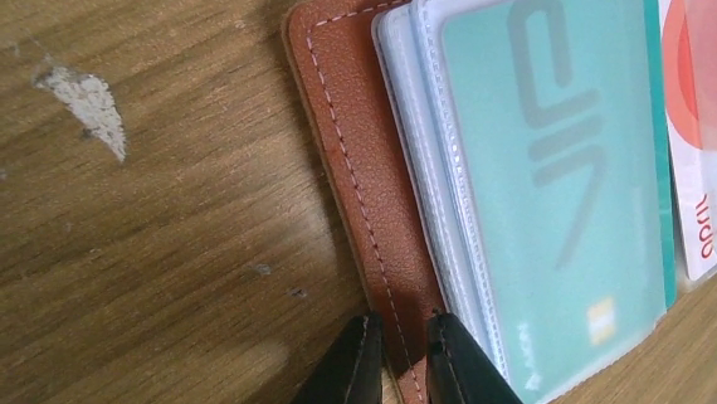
Tell me whether the card holder at (345, 125) sits left of the fingers.
Answer:
yes
Up or down in the image to point at the teal-green credit card at (566, 176)?
Answer:
up
In this wrist-cam shot, is the teal-green credit card at (566, 176) on the left or the right side of the fingers?
Answer:
right
1.4 in forward along the gripper axis — would that still leave it short of the teal-green credit card at (566, 176)?
Answer:
no
up or down in the cam view to aim at the card holder at (345, 125)
Answer:
up
